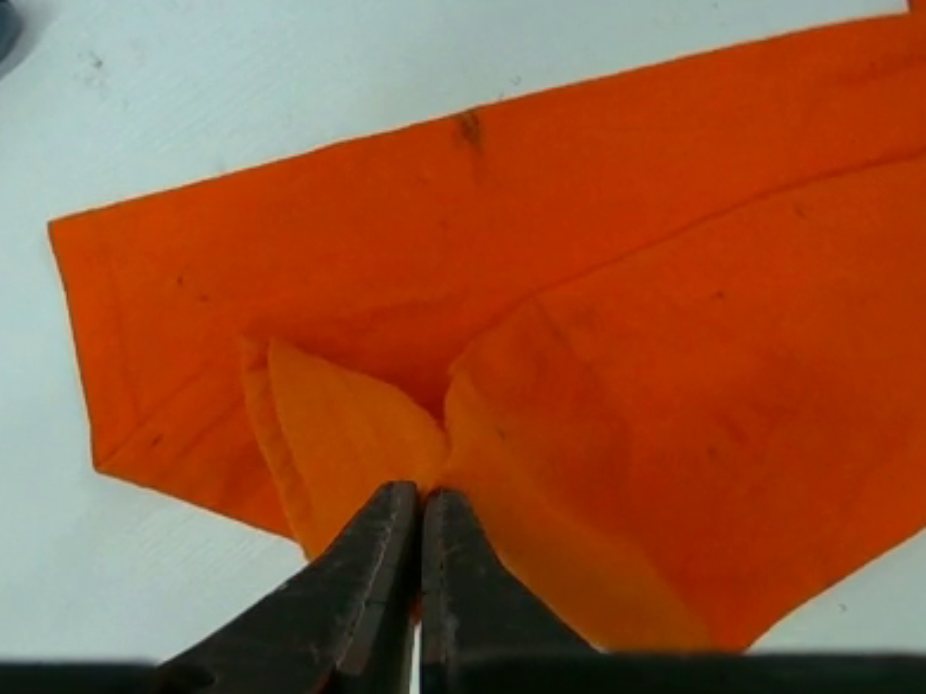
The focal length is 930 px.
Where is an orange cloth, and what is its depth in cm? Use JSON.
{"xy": [711, 313], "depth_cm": 36.5}
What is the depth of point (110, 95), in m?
0.393
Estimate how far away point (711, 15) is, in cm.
38.0
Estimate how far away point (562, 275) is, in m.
0.378
